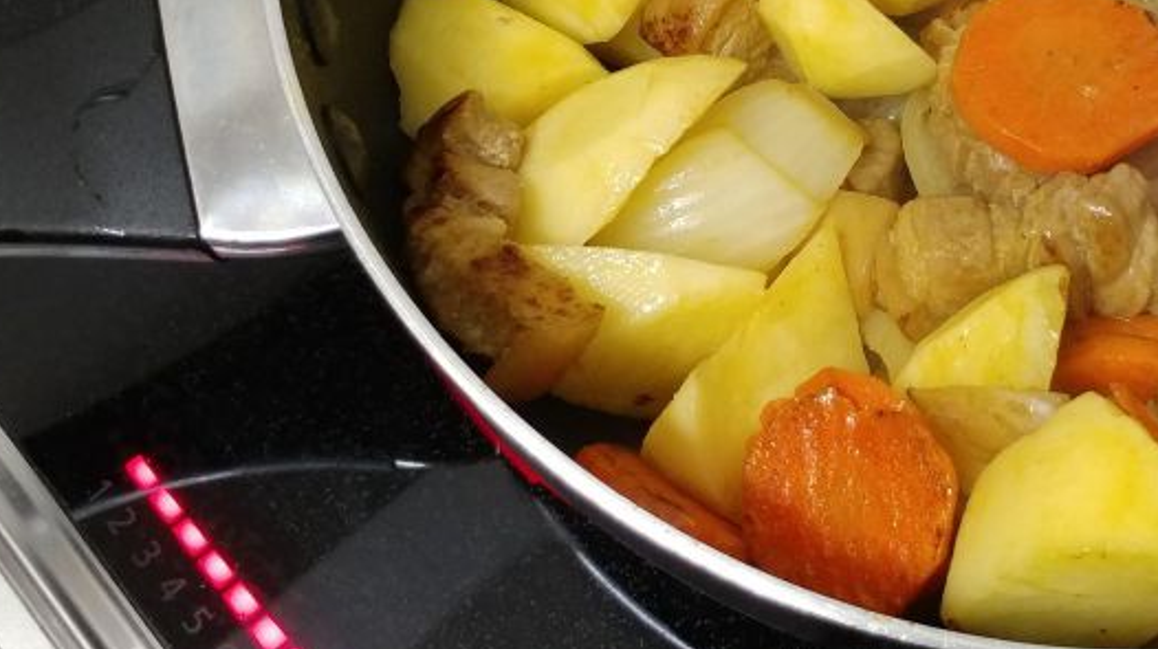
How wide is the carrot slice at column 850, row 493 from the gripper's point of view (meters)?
0.035
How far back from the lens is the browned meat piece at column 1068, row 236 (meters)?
0.416
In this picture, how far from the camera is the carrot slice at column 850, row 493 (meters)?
0.383
